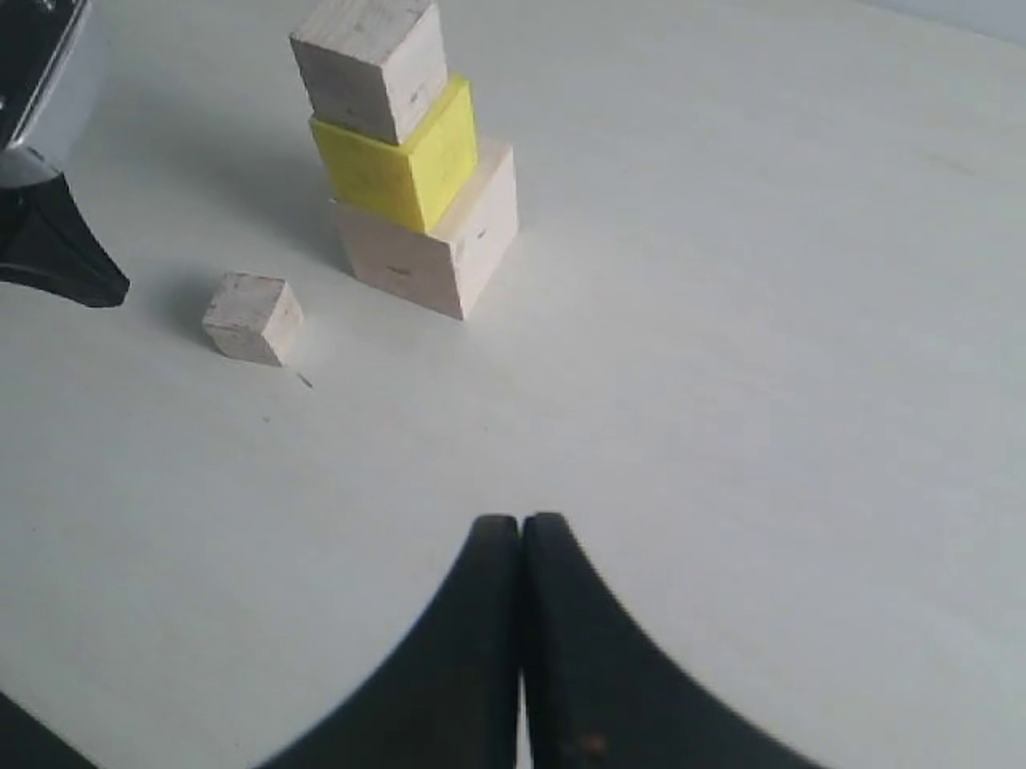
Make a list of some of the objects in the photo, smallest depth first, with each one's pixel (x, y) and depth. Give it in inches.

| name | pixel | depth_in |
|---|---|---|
| wooden block | [374, 69] | 13.6 |
| yellow block | [412, 183] | 15.7 |
| wooden block | [446, 269] | 17.9 |
| wooden block | [249, 318] | 18.2 |

